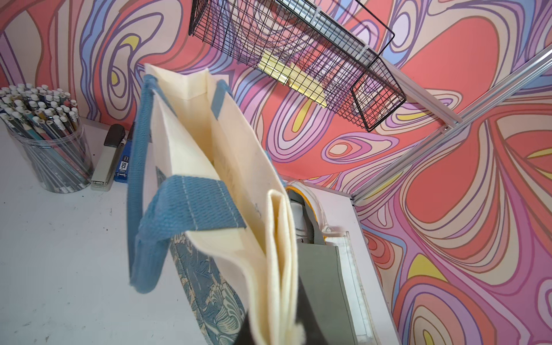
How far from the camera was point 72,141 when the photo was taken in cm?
33.6

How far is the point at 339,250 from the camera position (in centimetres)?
60.2

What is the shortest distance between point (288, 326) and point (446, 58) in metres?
0.701

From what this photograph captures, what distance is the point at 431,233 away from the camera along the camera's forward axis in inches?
25.05

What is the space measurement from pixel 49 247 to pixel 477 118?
1108 millimetres

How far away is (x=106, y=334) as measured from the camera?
0.322 metres

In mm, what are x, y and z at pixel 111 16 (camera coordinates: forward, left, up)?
(382, 328, 284)

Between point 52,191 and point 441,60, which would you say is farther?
point 441,60

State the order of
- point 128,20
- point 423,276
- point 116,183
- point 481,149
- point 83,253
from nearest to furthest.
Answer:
point 83,253
point 128,20
point 116,183
point 481,149
point 423,276

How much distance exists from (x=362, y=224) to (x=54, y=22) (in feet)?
3.582

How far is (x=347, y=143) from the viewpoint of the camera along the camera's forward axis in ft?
2.294

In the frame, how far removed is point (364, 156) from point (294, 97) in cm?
38.4

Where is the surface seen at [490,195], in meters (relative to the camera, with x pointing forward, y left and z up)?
(0.535, -0.592, -0.066)

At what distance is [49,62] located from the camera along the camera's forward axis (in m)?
0.424

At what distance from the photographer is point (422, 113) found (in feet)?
2.051

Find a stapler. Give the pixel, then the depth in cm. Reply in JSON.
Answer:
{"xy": [107, 158], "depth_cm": 43.6}

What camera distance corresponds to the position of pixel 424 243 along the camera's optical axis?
645 mm

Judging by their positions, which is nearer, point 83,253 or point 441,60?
point 83,253
